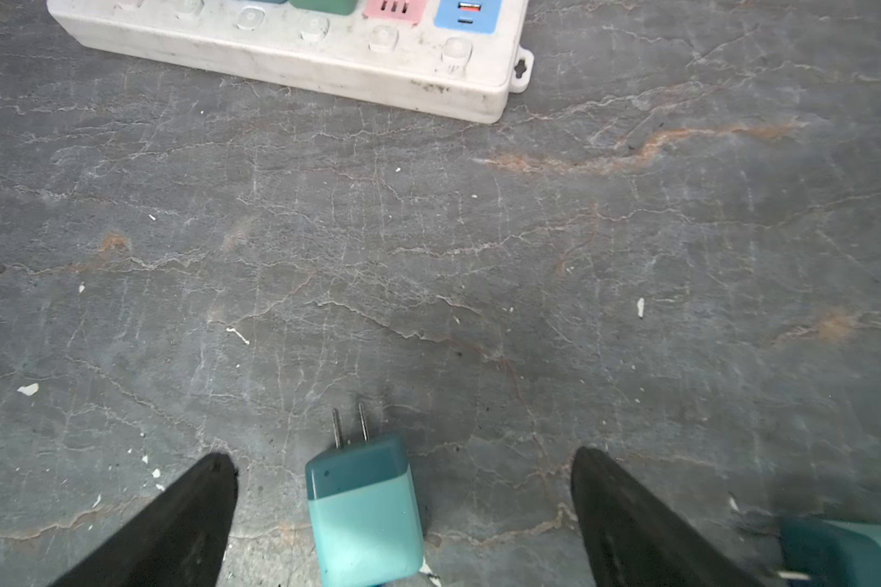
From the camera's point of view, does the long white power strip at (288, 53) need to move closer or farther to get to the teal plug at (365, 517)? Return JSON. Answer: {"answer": "closer"}
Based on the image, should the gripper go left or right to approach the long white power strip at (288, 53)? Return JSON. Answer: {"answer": "left"}
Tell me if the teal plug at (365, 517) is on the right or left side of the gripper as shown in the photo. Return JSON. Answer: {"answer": "left"}
